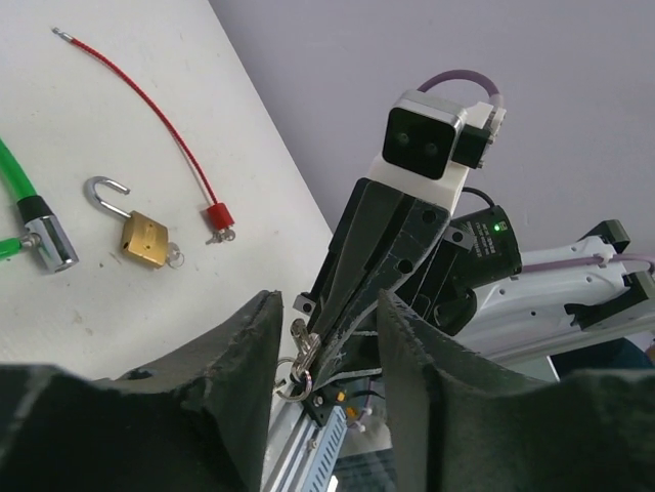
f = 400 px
**I'd like the distance from the camera to point [457, 46].**
27.0 inches

**Work out how far point [601, 120] is from the camera's viewpoint.**
25.7 inches

**Which one's further back, point [598, 208] or point [211, 160]?**
point [598, 208]

**Figure out the depth difference between point [590, 78] and the closer point [508, 380]**
22.5 inches

**Give an estimate of the distance between point [472, 295] and point [590, 78].**
20.6 inches

**Report the depth value at point [472, 295].**
13.8 inches

**Measure how far point [211, 160] and point [508, 380] are from each other.**
21.1 inches

